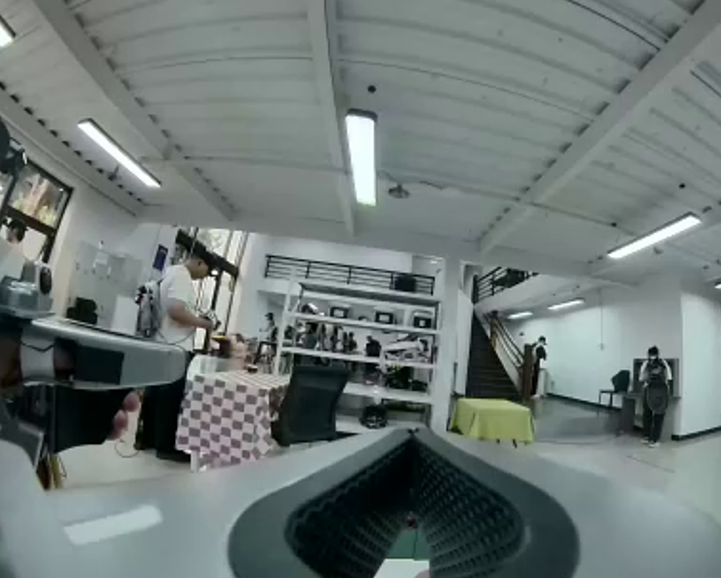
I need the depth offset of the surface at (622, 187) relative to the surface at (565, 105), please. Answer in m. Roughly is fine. 0.5m
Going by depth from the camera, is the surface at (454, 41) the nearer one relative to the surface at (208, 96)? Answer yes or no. yes
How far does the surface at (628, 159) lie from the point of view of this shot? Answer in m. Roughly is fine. 1.7m
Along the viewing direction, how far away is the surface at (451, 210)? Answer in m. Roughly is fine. 3.4m
